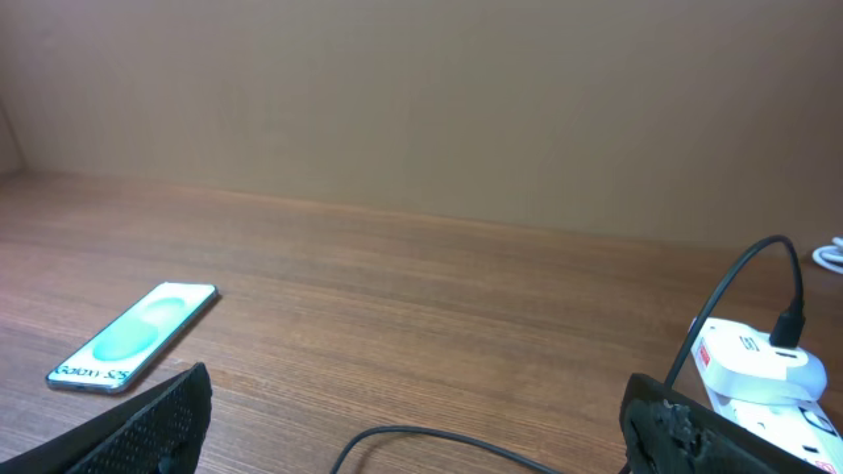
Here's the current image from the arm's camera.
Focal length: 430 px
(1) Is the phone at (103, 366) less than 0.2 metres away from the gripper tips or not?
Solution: nope
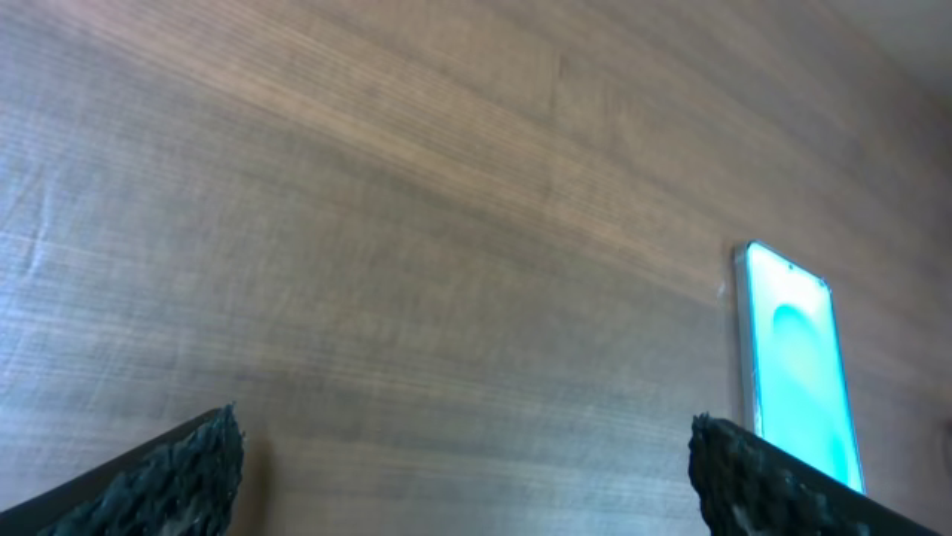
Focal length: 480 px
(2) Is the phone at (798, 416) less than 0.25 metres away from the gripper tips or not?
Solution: yep
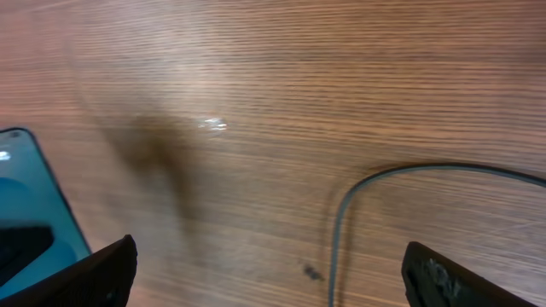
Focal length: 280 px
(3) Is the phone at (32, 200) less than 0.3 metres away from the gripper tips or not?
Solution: yep
